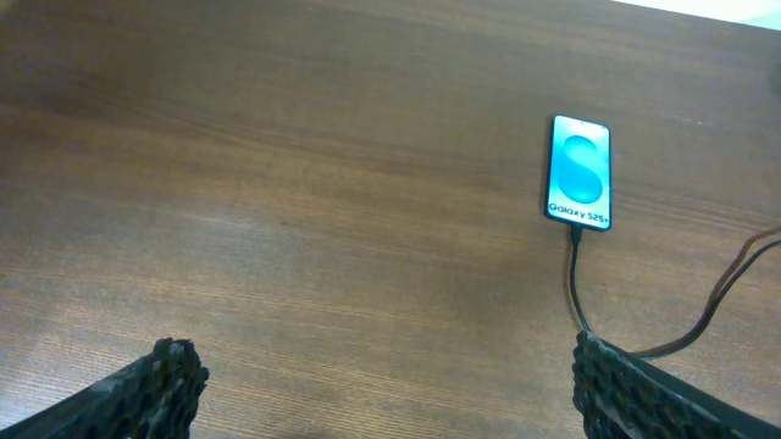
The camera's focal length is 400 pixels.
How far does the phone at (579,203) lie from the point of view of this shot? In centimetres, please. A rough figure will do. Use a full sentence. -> Measured from the camera, the phone at (579,203) is 46 centimetres away.
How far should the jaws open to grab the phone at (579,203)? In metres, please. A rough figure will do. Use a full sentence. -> The real-world width of the phone at (579,203) is close to 0.08 metres.
